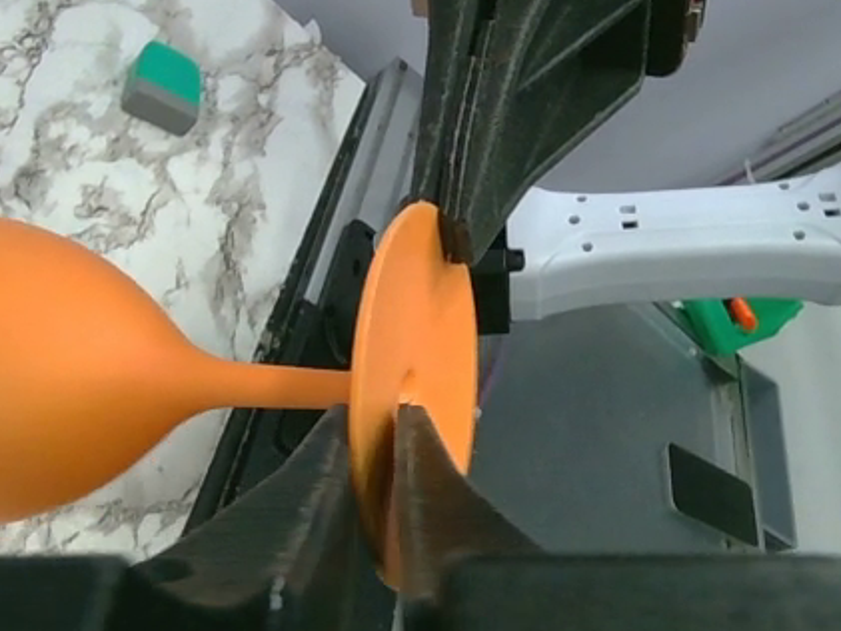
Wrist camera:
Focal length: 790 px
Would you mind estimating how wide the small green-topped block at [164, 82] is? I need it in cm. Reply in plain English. The real width of the small green-topped block at [164, 82] is roughly 4.4 cm.
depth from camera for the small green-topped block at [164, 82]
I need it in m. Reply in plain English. The camera is separated from the small green-topped block at [164, 82] by 0.487 m.
